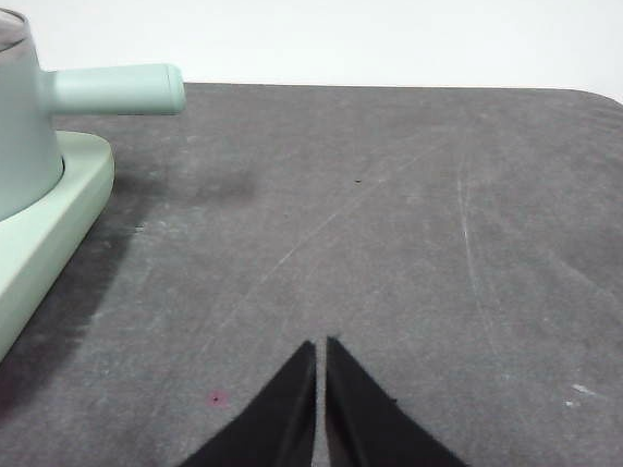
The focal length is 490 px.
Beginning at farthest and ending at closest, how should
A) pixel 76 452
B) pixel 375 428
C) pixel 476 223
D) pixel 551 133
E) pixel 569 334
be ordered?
pixel 551 133
pixel 476 223
pixel 569 334
pixel 76 452
pixel 375 428

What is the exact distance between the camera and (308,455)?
106 mm

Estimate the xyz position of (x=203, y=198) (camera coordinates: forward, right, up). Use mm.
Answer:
(418, -92, 30)

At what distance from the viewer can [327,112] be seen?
60.6cm

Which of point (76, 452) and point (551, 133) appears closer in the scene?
point (76, 452)

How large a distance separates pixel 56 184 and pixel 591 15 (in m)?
0.682

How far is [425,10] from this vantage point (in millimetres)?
650

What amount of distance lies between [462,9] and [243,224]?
1.522 feet

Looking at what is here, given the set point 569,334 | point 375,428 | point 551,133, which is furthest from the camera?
point 551,133

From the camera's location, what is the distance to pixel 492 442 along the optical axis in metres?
0.233

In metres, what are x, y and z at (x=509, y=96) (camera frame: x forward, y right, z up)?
(0.681, 0.273, 0.190)

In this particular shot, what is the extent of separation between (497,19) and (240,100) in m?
0.357

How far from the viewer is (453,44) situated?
67.3 cm

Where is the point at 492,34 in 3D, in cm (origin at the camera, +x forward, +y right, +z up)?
(66.5, 24.5, 26.9)

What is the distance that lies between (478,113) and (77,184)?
484mm

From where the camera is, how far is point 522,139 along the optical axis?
0.550 metres

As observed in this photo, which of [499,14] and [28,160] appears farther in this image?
[499,14]

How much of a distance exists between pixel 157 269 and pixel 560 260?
0.287 m

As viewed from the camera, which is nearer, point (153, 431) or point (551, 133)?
point (153, 431)

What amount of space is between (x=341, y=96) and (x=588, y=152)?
0.306 m

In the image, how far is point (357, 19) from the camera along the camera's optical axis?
656 mm

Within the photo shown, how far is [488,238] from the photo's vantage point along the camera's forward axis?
0.380 meters

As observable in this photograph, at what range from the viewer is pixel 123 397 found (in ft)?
0.814
